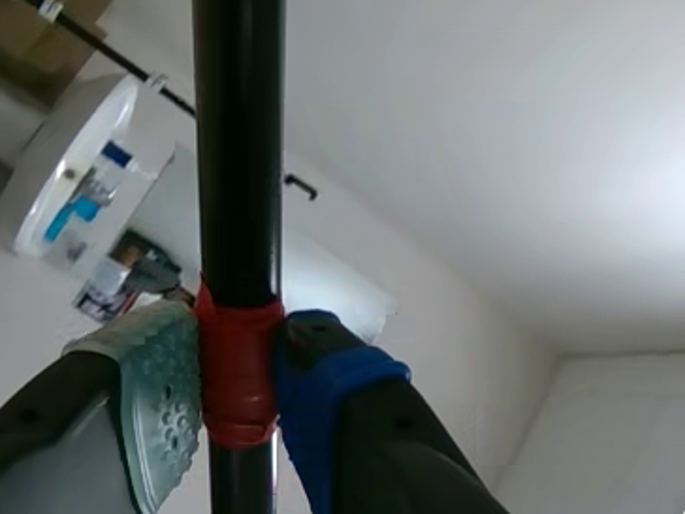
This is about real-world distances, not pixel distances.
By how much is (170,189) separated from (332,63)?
757 millimetres

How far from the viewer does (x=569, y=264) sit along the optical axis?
2294 millimetres

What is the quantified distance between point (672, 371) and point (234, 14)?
255.6 cm

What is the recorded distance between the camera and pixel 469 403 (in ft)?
8.866

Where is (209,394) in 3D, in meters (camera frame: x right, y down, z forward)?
(-0.022, 0.023, 0.120)

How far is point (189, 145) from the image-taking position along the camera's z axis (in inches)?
96.92

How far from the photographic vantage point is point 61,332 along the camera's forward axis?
217.4cm

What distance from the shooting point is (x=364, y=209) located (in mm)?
2654

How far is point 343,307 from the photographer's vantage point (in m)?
2.590

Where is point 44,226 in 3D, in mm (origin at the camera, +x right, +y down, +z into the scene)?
(-869, -87, 2112)

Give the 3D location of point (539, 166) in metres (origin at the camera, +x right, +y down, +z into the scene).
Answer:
(0.506, -0.231, 1.949)

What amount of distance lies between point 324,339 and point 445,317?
2641mm

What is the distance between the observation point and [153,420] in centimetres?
10.5

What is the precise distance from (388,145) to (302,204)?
477 millimetres

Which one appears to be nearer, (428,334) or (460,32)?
(460,32)

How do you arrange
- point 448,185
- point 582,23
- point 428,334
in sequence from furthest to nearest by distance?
point 428,334, point 448,185, point 582,23

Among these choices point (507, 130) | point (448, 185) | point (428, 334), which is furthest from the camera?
point (428, 334)

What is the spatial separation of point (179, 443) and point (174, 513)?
240.4cm

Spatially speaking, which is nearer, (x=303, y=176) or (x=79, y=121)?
(x=79, y=121)

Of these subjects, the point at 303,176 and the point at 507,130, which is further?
the point at 303,176

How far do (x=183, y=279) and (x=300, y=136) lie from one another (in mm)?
603

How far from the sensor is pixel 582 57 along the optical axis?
1559 mm

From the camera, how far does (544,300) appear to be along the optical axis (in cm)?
257.2
